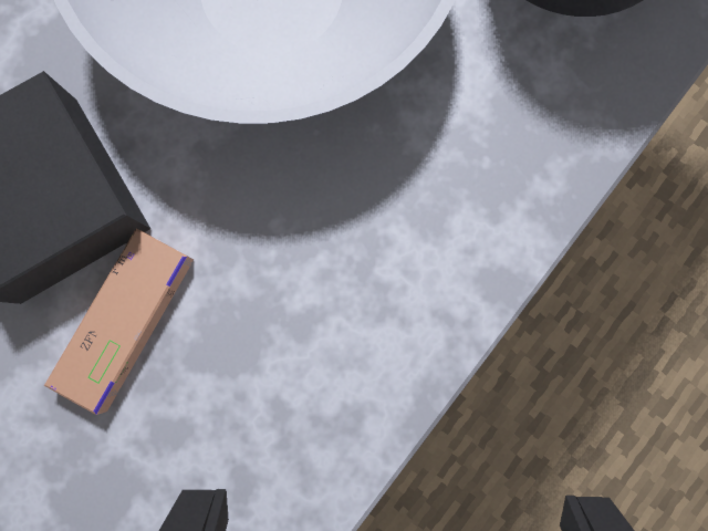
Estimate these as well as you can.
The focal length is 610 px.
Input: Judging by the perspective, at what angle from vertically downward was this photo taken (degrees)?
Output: 7
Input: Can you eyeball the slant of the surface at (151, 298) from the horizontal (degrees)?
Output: 0
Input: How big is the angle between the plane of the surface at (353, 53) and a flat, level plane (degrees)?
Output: 42
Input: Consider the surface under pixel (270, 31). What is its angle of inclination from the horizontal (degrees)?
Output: 0
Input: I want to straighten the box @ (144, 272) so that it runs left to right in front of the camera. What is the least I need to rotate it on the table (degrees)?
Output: 62
